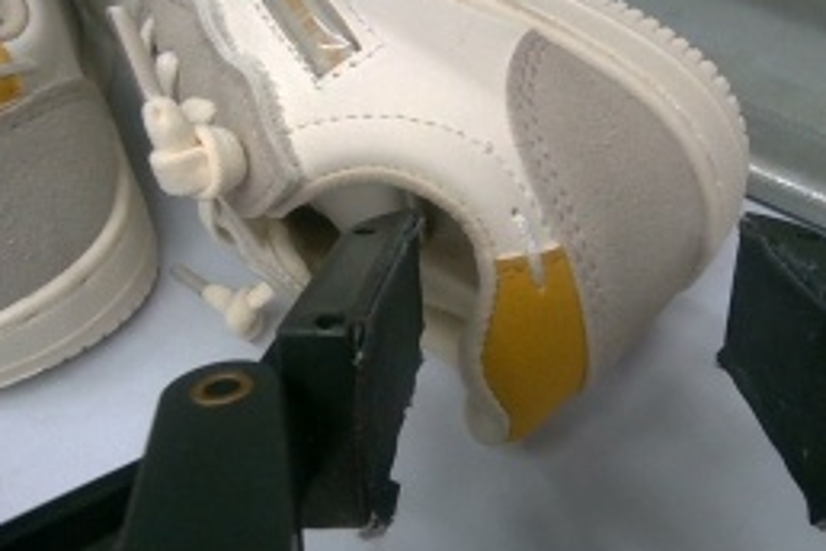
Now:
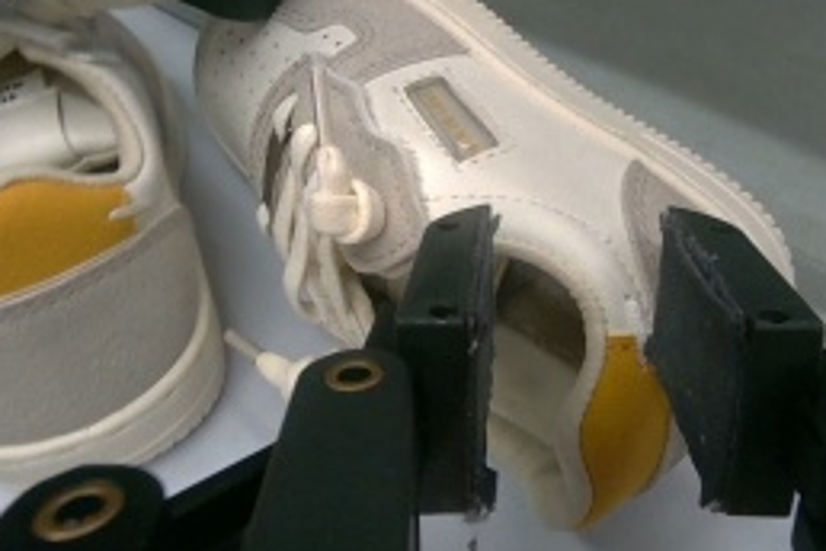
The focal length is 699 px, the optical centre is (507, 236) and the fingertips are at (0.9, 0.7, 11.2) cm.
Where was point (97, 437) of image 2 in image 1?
[7, 324]
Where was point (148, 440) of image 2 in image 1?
[71, 329]
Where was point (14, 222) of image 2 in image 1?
out of view
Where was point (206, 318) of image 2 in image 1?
[127, 198]
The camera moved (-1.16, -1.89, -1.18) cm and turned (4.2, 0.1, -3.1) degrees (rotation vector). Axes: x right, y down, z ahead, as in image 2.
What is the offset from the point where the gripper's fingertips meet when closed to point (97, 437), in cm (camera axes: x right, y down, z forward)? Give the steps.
Match in image 1: (7, 324)
Lens distortion: small
Without the rotation = (7, 324) rotated by (-4.2, -0.1, 3.1) degrees = (-6, 349)
Parallax in x = -6 − 97 = -103 px
Pixels from centre = -6 − 507 = -513 px
Depth = (focal length × move right − pixels from centre × move ahead) / parallax = (699 × (-1.16) − (-513) × (-1.18)) / (-103) = (-810.84 − 605.34) / (-103) = -1416.18 / (-103) = 13.7 cm
Right of the camera = (x − centre x) × depth / focal length = (97 − 507) × 13.7 / 699 = -8.0 cm
Down from the camera = (y − centre y) × depth / focal length = (437 − 236) × 13.7 / 699 = 3.9 cm
Offset = (right, down, depth) − fingertips = (-8.0, 3.9, 13.7) − (0.9, 0.7, 11.2) = (-8.9, 3.2, 2.5) cm
Between the fingers? no
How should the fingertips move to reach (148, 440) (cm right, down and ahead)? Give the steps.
Match in image 1: (71, 329)
Lens distortion: small
Without the rotation = (71, 329) rotated by (-4.2, -0.1, 3.1) degrees = (59, 358)
Parallax in x = 59 − 148 = -89 px
Pixels from centre = 59 − 507 = -448 px
Depth = (focal length × move right − pixels from centre × move ahead) / parallax = (699 × (-1.16) − (-448) × (-1.18)) / (-89) = (-810.84 − 528.64) / (-89) = -1339.48 / (-89) = 15.1 cm
Right of the camera = (x − centre x) × depth / focal length = (148 − 507) × 15.1 / 699 = -7.8 cm
Down from the camera = (y − centre y) × depth / focal length = (440 − 236) × 15.1 / 699 = 4.4 cm
Offset = (right, down, depth) − fingertips = (-7.8, 4.4, 15.1) − (0.9, 0.7, 11.2) = (-8.7, 3.7, 3.9) cm
Between the fingers? no
